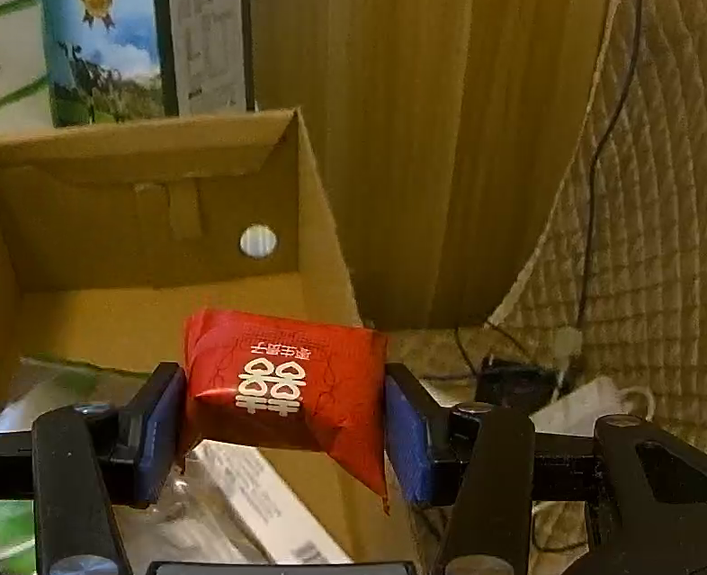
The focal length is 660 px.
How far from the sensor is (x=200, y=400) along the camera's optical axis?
125 mm

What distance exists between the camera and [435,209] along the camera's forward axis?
92.1cm

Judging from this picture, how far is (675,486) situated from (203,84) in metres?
0.569

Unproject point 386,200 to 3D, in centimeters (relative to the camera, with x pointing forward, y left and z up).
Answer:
(89.1, -4.4, 11.5)

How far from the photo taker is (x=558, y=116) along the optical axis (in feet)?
2.894

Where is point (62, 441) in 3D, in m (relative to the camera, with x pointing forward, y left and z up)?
(0.083, 0.038, -0.021)

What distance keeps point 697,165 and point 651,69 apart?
0.122m

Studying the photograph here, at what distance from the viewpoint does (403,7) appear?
2.387 ft

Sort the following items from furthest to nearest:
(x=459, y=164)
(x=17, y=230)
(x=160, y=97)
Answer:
1. (x=459, y=164)
2. (x=160, y=97)
3. (x=17, y=230)

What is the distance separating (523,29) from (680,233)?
33.0 centimetres

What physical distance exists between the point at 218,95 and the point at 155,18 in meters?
0.119

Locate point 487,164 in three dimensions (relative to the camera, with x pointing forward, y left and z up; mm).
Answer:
(899, -183, 164)

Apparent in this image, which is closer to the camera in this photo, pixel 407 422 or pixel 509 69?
pixel 407 422

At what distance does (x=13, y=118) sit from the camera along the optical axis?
0.540 m

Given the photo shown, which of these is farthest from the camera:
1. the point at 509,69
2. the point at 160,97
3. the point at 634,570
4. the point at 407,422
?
the point at 509,69

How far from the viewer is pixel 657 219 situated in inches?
26.35

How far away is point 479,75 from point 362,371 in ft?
2.462

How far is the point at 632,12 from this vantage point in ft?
2.145

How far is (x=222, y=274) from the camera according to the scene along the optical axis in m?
0.476

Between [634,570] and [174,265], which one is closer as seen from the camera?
[634,570]

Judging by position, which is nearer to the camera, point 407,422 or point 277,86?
point 407,422

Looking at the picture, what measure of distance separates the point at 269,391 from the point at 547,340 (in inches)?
30.84

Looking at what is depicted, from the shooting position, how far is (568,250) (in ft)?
2.693
